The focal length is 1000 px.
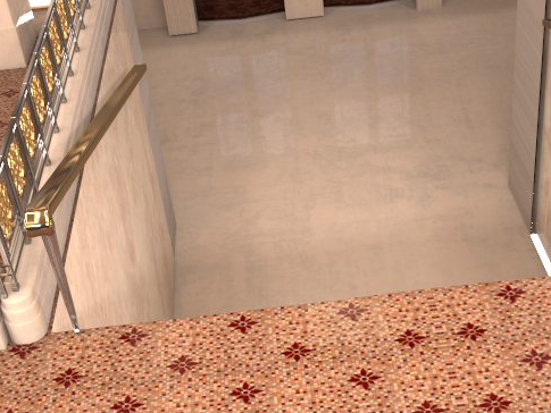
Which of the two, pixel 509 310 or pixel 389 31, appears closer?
pixel 509 310

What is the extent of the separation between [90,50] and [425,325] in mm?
4034

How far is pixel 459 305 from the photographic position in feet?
16.7

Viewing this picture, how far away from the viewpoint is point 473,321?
4964 mm

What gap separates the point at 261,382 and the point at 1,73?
4556mm

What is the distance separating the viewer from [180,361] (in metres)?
4.94

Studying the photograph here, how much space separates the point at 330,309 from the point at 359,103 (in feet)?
30.1

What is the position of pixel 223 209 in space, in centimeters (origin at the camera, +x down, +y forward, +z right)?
(5, 1206, -62)

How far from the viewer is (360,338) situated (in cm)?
494

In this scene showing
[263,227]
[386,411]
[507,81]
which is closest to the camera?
[386,411]

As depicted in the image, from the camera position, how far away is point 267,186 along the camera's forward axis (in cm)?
1242

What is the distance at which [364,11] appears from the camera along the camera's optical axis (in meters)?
17.0

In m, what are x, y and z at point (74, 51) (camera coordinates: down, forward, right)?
(-1.11, 7.69, -1.47)

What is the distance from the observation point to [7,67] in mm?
8361

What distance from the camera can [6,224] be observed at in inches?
205

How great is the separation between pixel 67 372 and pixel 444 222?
7.03m

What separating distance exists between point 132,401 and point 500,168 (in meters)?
8.35

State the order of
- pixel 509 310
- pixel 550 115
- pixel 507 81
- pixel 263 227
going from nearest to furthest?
pixel 509 310
pixel 550 115
pixel 263 227
pixel 507 81

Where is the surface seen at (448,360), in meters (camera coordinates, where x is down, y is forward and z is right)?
(0.73, 4.73, 0.83)

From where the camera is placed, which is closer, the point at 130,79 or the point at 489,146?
the point at 130,79

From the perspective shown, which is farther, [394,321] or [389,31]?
[389,31]

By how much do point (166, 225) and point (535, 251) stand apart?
155 inches

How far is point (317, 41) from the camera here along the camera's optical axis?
1610 cm
